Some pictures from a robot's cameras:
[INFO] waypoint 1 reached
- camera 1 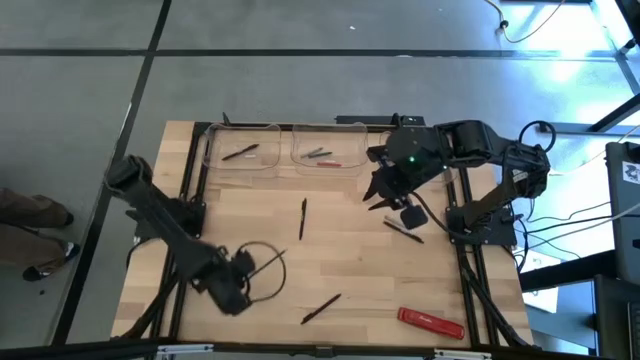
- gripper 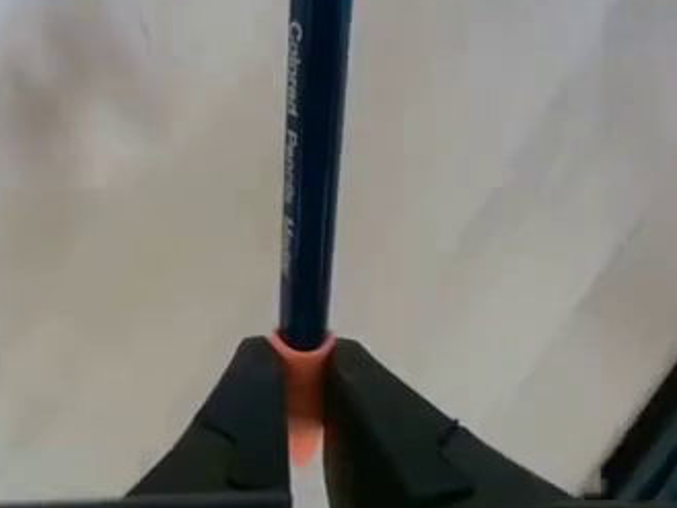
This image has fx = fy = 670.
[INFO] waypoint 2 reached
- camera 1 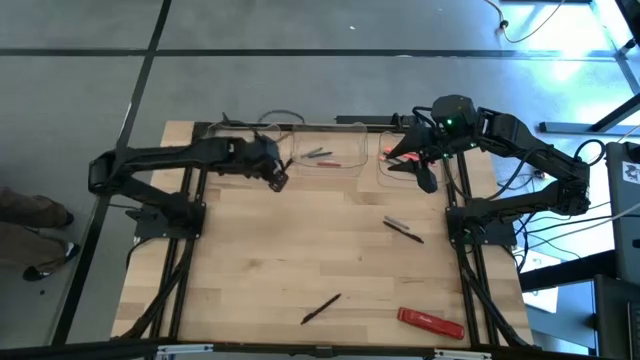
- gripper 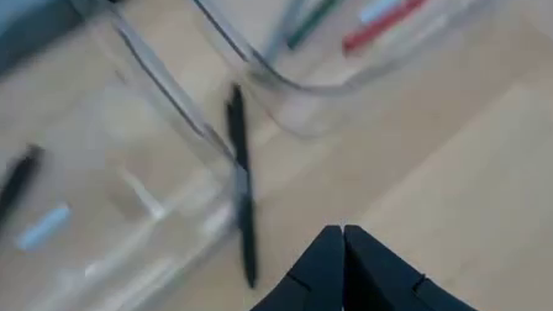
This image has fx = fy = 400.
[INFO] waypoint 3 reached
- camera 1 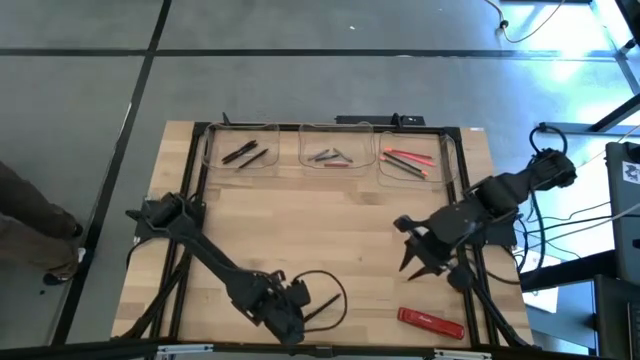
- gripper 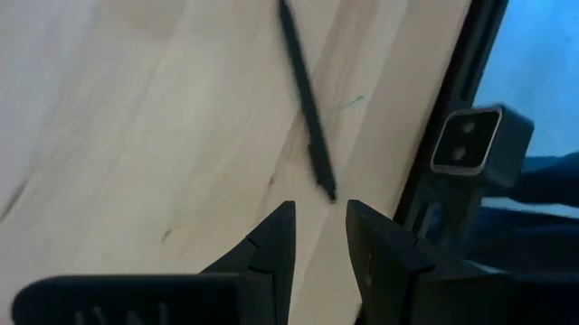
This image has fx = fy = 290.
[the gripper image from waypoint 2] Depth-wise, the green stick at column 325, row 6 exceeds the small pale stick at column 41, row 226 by 1.7 inches.
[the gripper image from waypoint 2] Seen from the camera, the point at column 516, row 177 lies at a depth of 11.2 inches.
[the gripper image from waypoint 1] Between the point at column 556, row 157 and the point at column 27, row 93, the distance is 6.2 inches.
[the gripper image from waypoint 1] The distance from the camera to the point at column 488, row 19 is 8.0 inches.
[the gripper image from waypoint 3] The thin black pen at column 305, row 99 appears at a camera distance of 7.9 inches.
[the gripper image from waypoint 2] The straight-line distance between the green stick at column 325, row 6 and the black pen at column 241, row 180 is 6.1 inches.
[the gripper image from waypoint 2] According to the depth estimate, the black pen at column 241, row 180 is 11.3 inches from the camera.
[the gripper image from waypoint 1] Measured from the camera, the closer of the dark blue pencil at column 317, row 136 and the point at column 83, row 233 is the dark blue pencil at column 317, row 136.
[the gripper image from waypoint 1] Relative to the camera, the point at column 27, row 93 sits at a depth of 6.7 inches.
